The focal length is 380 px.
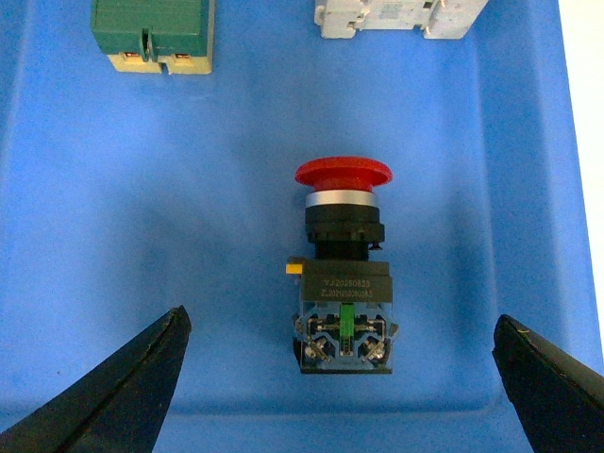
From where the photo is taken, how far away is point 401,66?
7.17 inches

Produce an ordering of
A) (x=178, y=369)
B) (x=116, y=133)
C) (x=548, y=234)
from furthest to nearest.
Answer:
1. (x=116, y=133)
2. (x=548, y=234)
3. (x=178, y=369)

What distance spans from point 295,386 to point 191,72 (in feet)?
0.47

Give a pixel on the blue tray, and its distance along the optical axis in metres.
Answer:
[114,235], 0.160 metres

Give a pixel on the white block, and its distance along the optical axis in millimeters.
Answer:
[396, 14], 173 millimeters

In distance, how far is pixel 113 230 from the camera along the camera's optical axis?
16.0cm

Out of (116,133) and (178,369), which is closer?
(178,369)

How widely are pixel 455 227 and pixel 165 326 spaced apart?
133 millimetres

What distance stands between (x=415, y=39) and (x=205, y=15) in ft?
0.33

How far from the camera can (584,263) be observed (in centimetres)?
14.1

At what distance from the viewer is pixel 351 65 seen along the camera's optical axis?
0.18m

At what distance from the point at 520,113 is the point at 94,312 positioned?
19.9 cm

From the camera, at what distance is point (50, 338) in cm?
15.1

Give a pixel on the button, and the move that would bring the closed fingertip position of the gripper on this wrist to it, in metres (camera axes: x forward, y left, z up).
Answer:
(343,273), offset (0.028, -0.005, 0.007)

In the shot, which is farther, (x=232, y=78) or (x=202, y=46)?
(x=232, y=78)

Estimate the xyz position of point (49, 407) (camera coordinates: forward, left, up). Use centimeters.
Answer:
(6.5, 4.4, -3.0)

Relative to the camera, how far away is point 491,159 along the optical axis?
173mm

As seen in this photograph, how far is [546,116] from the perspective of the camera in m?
0.15

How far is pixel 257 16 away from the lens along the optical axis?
0.590 feet

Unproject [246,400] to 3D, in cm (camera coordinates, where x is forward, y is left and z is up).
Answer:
(15.0, 2.2, -6.7)
